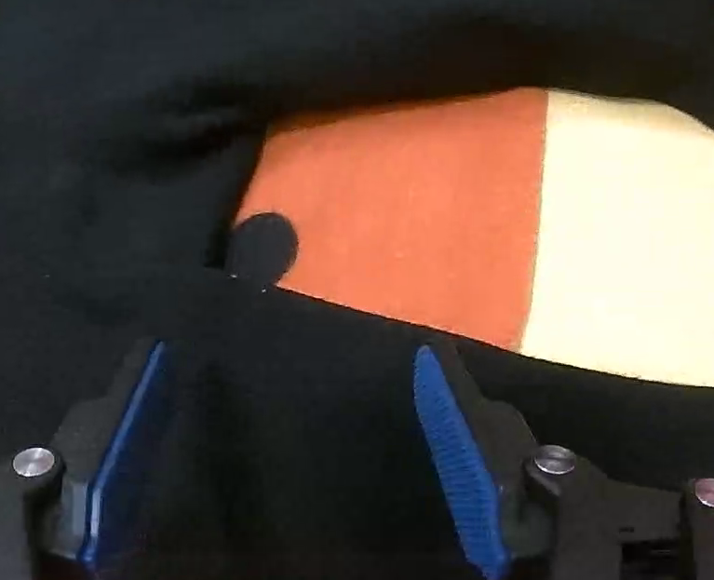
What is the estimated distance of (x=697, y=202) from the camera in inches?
6.66

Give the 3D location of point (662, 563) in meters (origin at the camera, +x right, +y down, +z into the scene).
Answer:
(0.046, 0.042, 0.069)

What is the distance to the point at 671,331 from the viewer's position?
0.505ft

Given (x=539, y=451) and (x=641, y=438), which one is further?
(x=641, y=438)

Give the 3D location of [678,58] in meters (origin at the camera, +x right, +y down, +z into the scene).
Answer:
(0.120, -0.078, 0.173)

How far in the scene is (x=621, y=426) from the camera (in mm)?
132

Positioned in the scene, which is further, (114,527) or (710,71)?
(710,71)

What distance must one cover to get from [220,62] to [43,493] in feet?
0.52

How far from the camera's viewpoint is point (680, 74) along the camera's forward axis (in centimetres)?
17.6

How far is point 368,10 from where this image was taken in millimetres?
181

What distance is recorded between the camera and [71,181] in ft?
0.60

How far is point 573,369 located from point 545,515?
0.08 meters

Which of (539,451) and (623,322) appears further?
(623,322)

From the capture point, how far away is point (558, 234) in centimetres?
17.4

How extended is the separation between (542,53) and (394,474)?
0.484 feet

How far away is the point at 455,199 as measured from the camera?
0.601ft

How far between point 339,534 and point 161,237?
10.7 cm

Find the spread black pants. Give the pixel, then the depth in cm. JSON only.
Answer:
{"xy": [368, 9], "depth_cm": 18.1}
